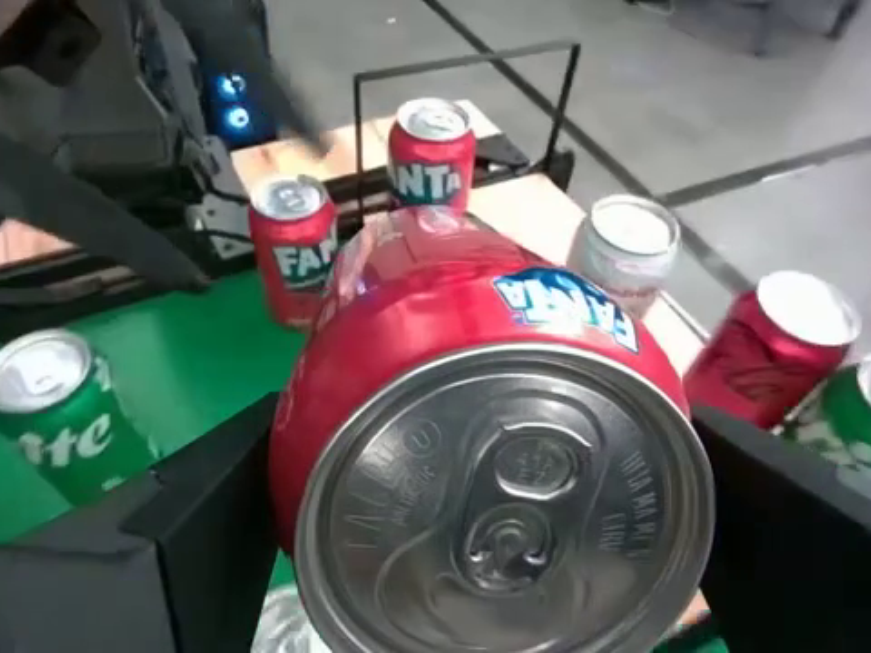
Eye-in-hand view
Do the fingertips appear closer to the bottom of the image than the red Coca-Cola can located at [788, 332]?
Yes.

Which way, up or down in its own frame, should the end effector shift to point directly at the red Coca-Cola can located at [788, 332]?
It's down in the gripper's frame.

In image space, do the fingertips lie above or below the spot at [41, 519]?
The fingertips appear above the spot at [41, 519] in the camera image.

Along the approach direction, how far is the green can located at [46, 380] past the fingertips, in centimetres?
Looks like 19.0 cm.

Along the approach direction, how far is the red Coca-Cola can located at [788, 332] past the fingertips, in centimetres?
Looks like 19.7 cm.

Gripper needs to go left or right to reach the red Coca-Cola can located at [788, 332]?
Looks like right.

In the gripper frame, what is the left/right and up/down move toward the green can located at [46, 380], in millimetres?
It's 220 mm left and 86 mm down in the gripper's frame.

